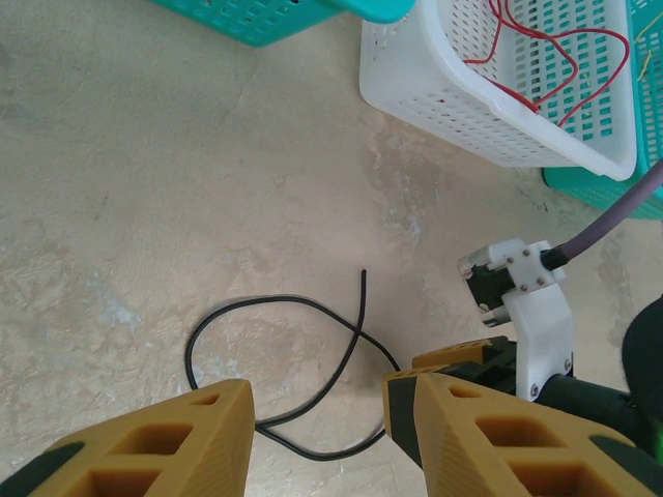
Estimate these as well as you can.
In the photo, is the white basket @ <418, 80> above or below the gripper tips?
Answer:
In the photo, the white basket @ <418, 80> is above the gripper tips.
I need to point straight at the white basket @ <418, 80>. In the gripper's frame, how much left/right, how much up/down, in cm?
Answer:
Move the gripper 5.4 centimeters to the right and 5.5 centimeters up.
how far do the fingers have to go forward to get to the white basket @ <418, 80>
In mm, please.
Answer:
200 millimeters from the fingertips.
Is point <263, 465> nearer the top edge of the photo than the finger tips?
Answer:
No.
